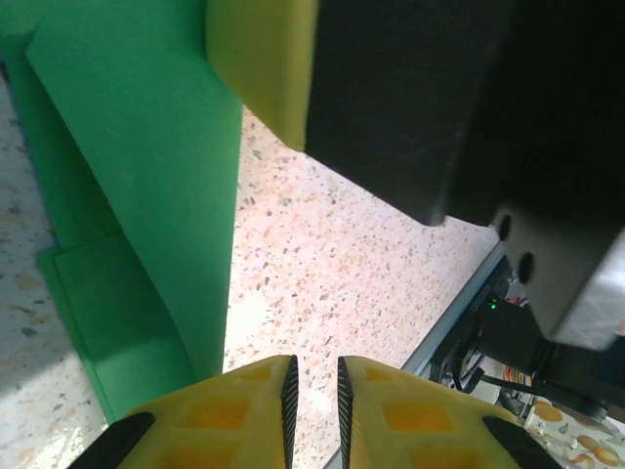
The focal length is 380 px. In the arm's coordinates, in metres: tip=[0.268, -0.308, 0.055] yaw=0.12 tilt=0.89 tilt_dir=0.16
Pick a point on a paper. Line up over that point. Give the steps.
Paper: at (146, 176)
Where the gripper would land: (210, 306)
Gap right in the image ≈ -0.012 m
Gap up in the image ≈ 0.045 m
Image right, in the arm's axes = (cos(yaw), sin(yaw)) = (cos(0.12), sin(0.12)) = (0.993, 0.120)
Image up, in the arm's axes = (-sin(yaw), cos(yaw)) = (-0.120, 0.993)
Move = gap right × image right + gap up × image up = -0.012 × (0.993, 0.120) + 0.045 × (-0.120, 0.993) = (-0.017, 0.043) m
New position = tip + move = (0.268, -0.308) + (-0.017, 0.043) = (0.251, -0.265) m
Length of the move = √((-0.017)² + 0.043²) = 0.046 m
Lined up before moving (within 0.02 m)? 0.046 ≥ 0.02, so no
